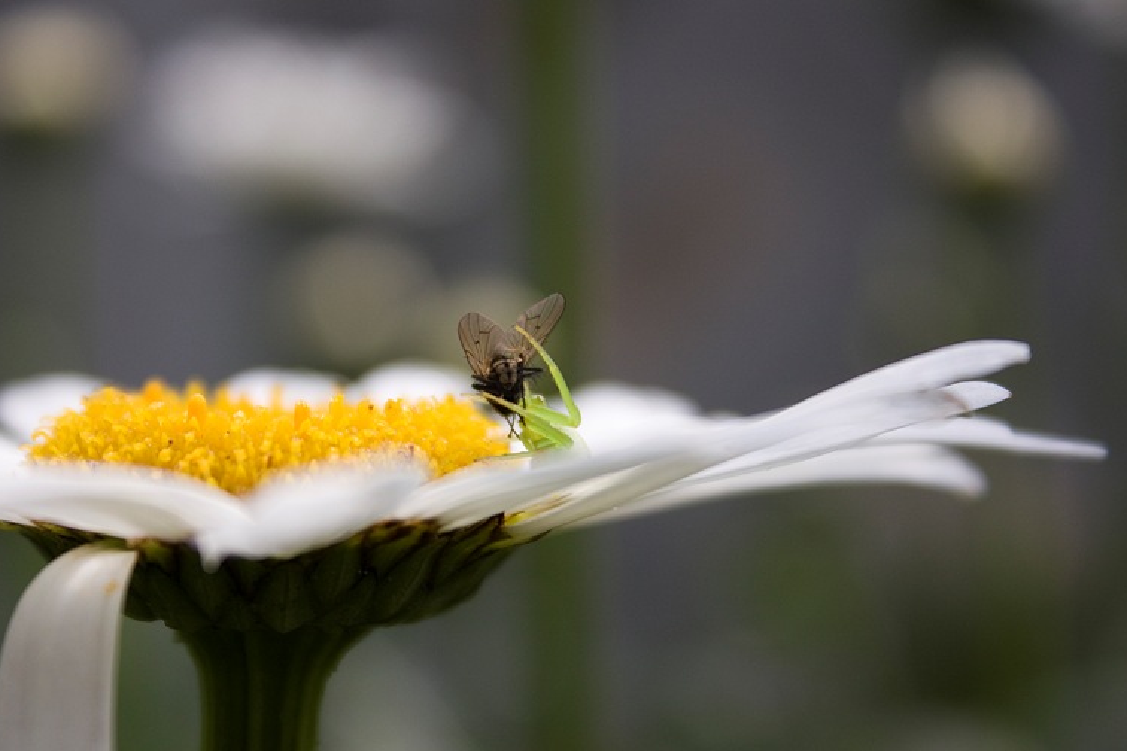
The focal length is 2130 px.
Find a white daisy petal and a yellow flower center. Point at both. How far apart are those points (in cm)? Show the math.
White daisy petal: at (764, 444), depth ~ 8.2 cm
Yellow flower center: at (258, 435), depth ~ 9.1 cm
Difference across the image ~ 2.1 cm
Depth difference = 9.1 - 8.2 = 0.9 cm
Total distance = sqrt(difference across the image**2 + depth difference**2) = sqrt(2.1**2 + 0.9**2) = 2.3 cm
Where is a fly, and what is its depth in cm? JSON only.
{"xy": [507, 352], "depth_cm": 9.5}
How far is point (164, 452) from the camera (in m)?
0.091
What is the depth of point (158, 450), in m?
0.092
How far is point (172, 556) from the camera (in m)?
0.084
